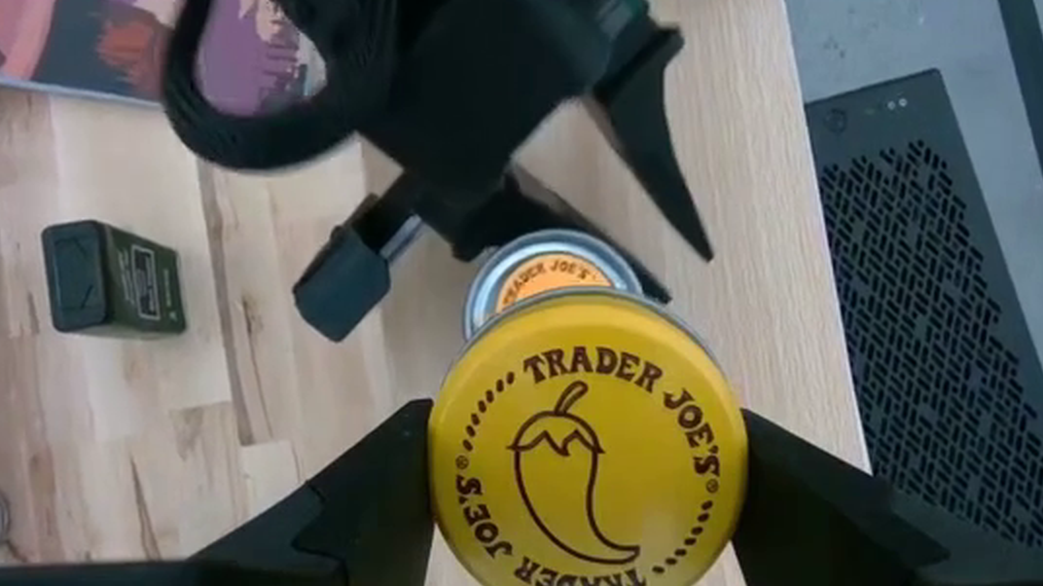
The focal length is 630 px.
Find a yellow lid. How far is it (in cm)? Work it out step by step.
Pixel: (588, 456)
Edge pixels: (471, 345), (701, 575)
Span in pixels = √((701 - 471)² + (575 - 345)²) = 325 px
True span ≈ 4.7 cm
Depth = focal length · true span / span in pixels = 630 · 4.7 / 325 = 9.1 cm
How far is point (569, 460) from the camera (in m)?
0.089
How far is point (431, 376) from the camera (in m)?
0.265
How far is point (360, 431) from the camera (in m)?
0.408
